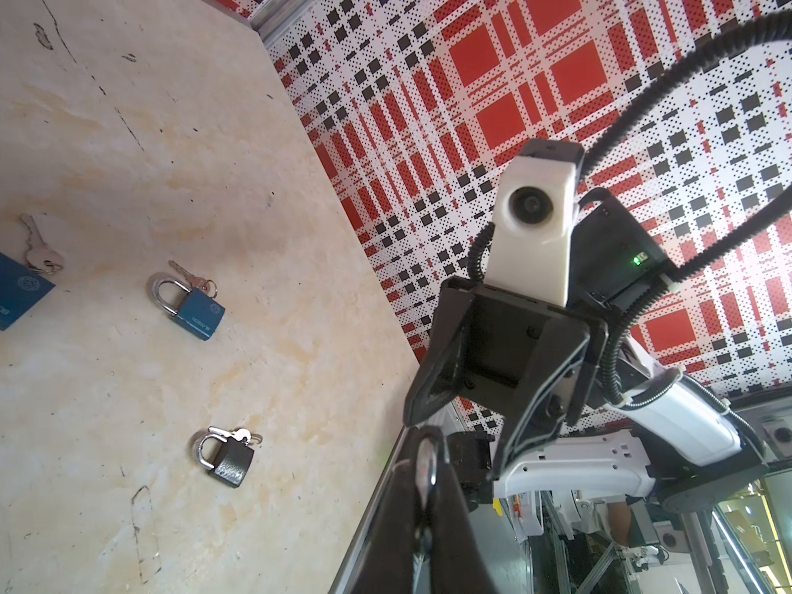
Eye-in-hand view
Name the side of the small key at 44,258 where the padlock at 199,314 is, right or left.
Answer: Right
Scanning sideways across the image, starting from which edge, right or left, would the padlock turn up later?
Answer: Right
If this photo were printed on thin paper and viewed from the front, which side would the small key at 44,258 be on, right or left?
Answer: Left
